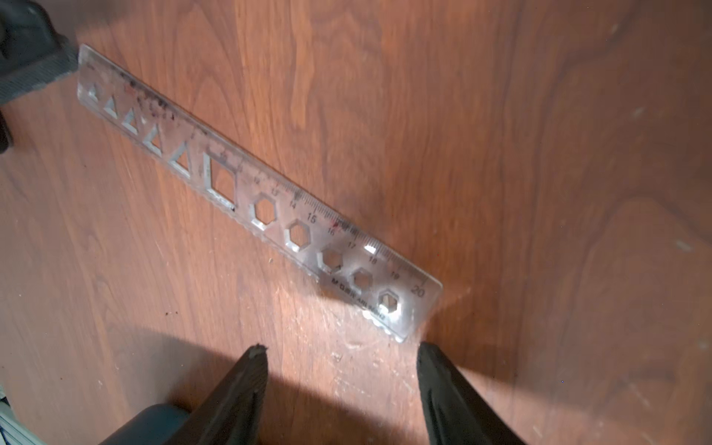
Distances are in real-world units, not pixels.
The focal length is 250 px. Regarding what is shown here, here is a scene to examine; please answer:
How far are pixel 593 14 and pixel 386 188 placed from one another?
0.067 metres

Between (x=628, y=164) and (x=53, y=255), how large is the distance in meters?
0.332

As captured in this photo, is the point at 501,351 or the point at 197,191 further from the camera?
the point at 197,191

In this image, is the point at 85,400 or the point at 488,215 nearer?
the point at 488,215

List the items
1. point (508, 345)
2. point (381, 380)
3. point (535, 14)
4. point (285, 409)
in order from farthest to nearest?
point (285, 409)
point (381, 380)
point (508, 345)
point (535, 14)

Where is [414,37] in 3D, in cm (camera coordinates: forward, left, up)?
(7.8, -2.1, 5.3)

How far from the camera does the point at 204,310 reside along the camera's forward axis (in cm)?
14.4

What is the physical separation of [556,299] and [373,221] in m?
0.064

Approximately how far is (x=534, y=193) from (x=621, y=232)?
24mm

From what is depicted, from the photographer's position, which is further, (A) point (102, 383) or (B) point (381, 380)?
(A) point (102, 383)

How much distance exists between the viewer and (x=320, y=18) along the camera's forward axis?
8.6cm

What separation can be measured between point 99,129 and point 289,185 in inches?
4.93

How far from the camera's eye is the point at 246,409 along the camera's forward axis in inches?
2.93

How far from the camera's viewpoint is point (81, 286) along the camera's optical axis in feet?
0.624

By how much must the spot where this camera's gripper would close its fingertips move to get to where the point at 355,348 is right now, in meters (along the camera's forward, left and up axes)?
(0.017, -0.003, -0.004)

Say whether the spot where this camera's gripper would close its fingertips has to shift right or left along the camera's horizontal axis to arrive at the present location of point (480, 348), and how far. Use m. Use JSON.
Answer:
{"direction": "right", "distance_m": 0.049}

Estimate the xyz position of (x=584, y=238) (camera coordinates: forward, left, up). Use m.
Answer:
(0.074, -0.071, -0.005)

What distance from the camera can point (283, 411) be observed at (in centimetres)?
14.0

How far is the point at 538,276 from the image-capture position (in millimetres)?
81

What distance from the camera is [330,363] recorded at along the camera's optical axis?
0.392ft

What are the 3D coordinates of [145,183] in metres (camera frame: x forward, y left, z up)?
(0.138, 0.111, 0.019)

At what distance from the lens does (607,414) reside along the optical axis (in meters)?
0.083

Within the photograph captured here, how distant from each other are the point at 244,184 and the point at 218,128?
2.5 centimetres

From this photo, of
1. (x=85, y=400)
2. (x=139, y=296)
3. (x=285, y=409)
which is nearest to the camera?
(x=285, y=409)

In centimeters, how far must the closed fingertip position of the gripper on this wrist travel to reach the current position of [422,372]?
3.1

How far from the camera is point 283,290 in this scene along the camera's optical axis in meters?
0.120

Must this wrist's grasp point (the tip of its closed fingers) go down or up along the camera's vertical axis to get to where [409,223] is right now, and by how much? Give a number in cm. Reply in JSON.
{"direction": "up", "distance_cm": 4.9}
